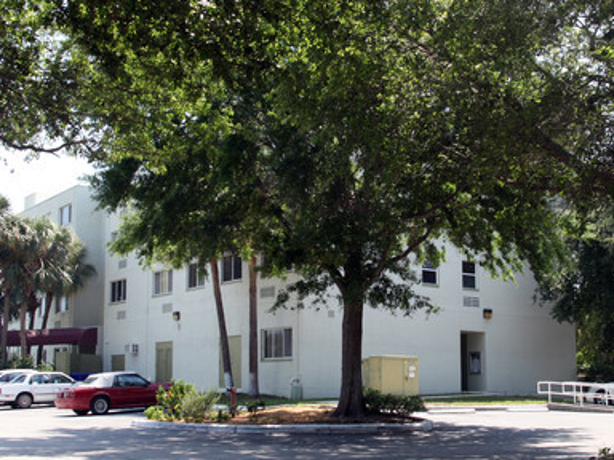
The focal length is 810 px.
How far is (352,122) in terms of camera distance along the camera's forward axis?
13.3 m

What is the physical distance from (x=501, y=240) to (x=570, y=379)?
21.6 metres

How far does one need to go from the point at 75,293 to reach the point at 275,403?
73.7 ft

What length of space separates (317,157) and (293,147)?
1.30m

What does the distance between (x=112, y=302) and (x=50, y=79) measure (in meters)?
33.7

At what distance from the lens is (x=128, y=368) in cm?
4236

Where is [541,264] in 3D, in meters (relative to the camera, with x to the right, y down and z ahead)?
(5.96, 0.88, 20.09)

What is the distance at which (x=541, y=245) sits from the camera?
1985 centimetres

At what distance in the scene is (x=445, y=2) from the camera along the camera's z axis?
41.4 feet

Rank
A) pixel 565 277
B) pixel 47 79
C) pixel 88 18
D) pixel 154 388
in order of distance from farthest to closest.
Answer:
pixel 565 277, pixel 154 388, pixel 47 79, pixel 88 18

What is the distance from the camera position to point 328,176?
1664cm

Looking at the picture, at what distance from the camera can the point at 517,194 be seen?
1603 cm

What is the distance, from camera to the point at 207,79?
41.9 feet

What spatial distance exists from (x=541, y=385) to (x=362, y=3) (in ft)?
80.1

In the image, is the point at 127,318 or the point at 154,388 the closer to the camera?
the point at 154,388

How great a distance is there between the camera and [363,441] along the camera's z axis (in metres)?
16.4

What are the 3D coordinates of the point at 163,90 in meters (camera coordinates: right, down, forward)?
(-2.24, -2.21, 12.89)

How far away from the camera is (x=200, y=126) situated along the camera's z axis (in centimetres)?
1477

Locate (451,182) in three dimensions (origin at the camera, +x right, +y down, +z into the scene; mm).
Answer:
(2605, -850, 14319)

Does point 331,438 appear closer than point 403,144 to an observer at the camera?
No

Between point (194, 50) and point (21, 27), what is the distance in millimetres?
3726

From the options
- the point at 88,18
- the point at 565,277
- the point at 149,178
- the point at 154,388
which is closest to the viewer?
the point at 88,18

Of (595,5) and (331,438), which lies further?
(331,438)
